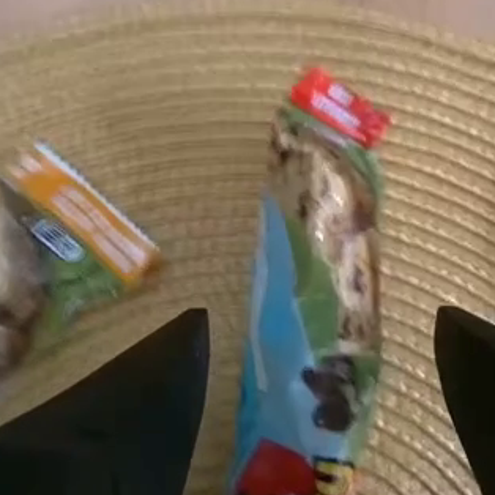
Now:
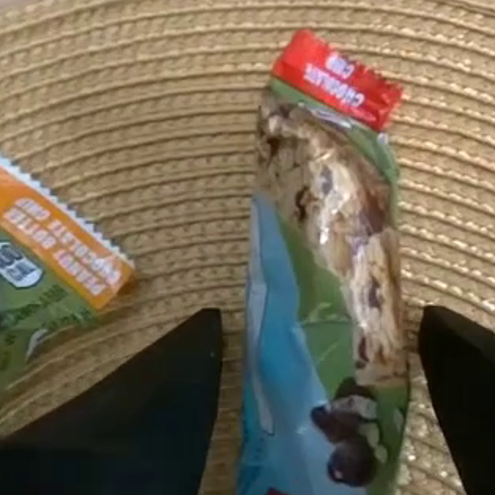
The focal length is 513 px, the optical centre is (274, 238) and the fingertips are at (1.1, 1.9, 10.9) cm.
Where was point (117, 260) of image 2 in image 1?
[144, 245]
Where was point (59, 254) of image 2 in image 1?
[96, 236]
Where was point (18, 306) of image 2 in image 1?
[63, 277]
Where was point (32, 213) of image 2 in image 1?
[74, 200]
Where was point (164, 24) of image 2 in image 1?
[192, 44]
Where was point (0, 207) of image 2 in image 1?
[47, 192]
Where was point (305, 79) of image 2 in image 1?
[312, 104]
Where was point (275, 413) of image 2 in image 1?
[270, 375]
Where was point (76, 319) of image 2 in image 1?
[109, 292]
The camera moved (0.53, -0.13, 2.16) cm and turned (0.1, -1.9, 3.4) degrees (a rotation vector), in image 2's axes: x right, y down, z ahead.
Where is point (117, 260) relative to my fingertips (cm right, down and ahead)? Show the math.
In image 1: (144, 245)
Lens distortion: small
Corrected for the turn = (144, 245) rotated by (-0.1, 1.9, -3.4) degrees = (163, 253)
Disparity in x = 163 - 117 = 46 px
Pixels from centre = 163 - 274 = -111 px
Depth = (focal length · move right - pixels from centre · move ahead) / disparity = (513 · 0.53 - (-111) · 2.16) / 46 = (271.89 - (-239.76)) / 46 = 511.65 / 46 = 11.1 cm
Right of the camera = (x - centre x) · depth / focal length = (117 - 274) · 11.1 / 513 = -3.4 cm
Down from the camera = (y - centre y) · depth / focal length = (260 - 238) · 11.1 / 513 = 0.5 cm
Offset = (right, down, depth) - fingertips = (-3.4, 0.5, 11.1) - (1.1, 1.9, 10.9) = (-4.5, -1.4, 0.2) cm
Between the fingers? maybe
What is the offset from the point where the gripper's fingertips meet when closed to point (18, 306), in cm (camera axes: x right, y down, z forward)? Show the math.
In image 1: (63, 277)
Lens distortion: small
Corrected for the turn = (63, 277) rotated by (-0.1, 1.9, -3.4) degrees = (85, 289)
Disparity in x = 85 - 18 = 67 px
Pixels from centre = 85 - 274 = -189 px
Depth = (focal length · move right - pixels from centre · move ahead) / disparity = (513 · 0.53 - (-189) · 2.16) / 67 = (271.89 - (-408.24)) / 67 = 680.13 / 67 = 10.2 cm
Right of the camera = (x - centre x) · depth / focal length = (18 - 274) · 10.2 / 513 = -5.1 cm
Down from the camera = (y - centre y) · depth / focal length = (306 - 238) · 10.2 / 513 = 1.4 cm
Offset = (right, down, depth) - fingertips = (-5.1, 1.4, 10.2) - (1.1, 1.9, 10.9) = (-6.2, -0.5, -0.7) cm
Between the fingers? no
